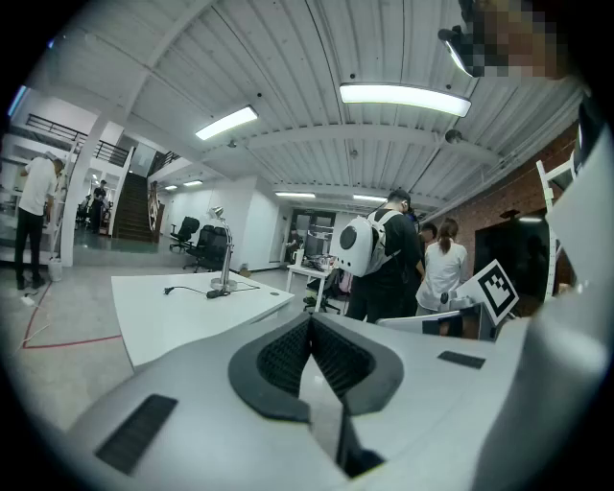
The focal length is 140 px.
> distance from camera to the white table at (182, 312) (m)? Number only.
0.40
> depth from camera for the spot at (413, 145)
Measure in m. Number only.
1.70
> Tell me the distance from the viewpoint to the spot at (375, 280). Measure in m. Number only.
1.01
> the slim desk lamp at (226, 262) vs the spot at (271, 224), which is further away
spot at (271, 224)
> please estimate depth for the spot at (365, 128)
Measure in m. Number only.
1.62
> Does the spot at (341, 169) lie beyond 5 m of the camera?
No
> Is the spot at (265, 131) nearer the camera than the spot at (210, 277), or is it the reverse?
spot at (210, 277)
